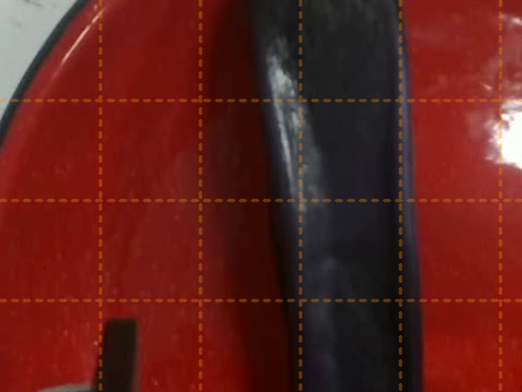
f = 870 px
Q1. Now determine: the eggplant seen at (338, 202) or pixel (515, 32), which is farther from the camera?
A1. Pixel (515, 32)

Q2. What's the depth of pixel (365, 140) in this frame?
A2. Around 20.9 cm

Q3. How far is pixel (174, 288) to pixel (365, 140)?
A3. Around 6.8 cm

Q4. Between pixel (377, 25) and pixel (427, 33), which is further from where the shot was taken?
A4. Pixel (427, 33)

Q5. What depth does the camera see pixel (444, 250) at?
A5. Around 24.0 cm

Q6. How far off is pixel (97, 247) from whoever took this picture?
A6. Around 23.5 cm

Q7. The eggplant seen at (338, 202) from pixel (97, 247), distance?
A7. Around 6.9 cm

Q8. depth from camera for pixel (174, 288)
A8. Around 23.8 cm

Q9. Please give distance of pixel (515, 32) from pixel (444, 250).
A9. Around 6.3 cm

